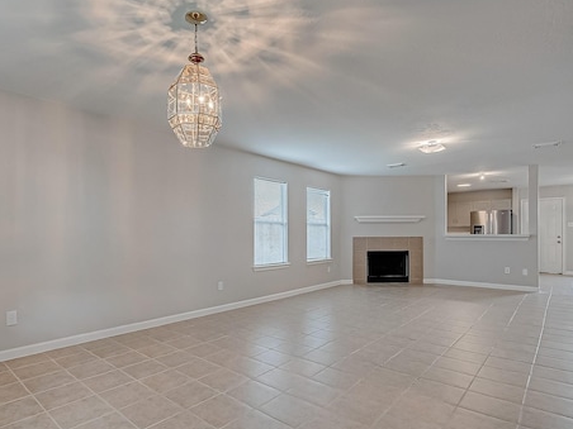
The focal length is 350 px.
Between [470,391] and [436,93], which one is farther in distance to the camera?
[436,93]

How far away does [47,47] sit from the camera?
2.30 m

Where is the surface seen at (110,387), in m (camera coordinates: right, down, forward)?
(-1.32, 1.30, 2.45)

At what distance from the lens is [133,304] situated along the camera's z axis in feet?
12.6

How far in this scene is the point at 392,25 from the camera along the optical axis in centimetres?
218

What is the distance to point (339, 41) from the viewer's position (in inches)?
91.5

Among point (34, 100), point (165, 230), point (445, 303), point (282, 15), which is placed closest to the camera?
point (282, 15)

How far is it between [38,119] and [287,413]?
11.2 feet

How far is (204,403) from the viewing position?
2286 mm

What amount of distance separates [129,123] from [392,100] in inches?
113

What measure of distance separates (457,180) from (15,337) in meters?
8.96

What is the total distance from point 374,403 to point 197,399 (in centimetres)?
122

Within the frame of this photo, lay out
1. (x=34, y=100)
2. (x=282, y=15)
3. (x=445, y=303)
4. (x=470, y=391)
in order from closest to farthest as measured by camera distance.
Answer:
1. (x=282, y=15)
2. (x=470, y=391)
3. (x=34, y=100)
4. (x=445, y=303)

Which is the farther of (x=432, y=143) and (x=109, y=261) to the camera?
(x=432, y=143)

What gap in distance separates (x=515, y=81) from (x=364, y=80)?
1246 mm

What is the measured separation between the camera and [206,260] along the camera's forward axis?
185 inches

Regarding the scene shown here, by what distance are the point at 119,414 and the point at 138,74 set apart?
2.50 m

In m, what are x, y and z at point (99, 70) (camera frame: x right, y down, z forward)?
(-1.49, -1.15, 2.66)

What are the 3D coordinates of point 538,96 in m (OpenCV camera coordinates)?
(2.28, -1.07, 3.39)

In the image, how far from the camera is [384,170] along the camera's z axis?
724 cm

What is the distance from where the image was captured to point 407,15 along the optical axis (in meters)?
2.08

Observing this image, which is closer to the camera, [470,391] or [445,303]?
[470,391]

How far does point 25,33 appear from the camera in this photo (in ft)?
6.97
